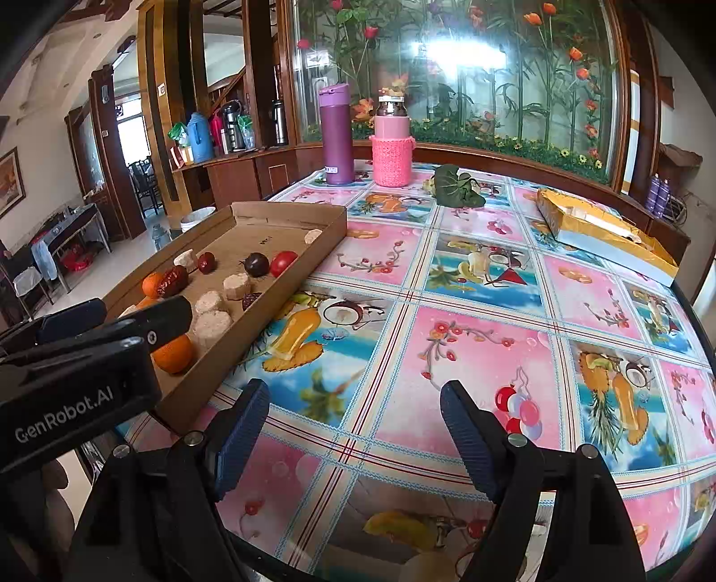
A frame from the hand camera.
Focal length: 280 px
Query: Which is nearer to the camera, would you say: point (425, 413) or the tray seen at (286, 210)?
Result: point (425, 413)
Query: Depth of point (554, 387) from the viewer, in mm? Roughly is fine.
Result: ~158 millimeters
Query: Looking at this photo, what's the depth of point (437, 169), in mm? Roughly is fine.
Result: ~408 millimeters
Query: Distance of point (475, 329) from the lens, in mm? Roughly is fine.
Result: ~210 millimeters
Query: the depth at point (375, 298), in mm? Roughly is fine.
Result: ~245 millimeters
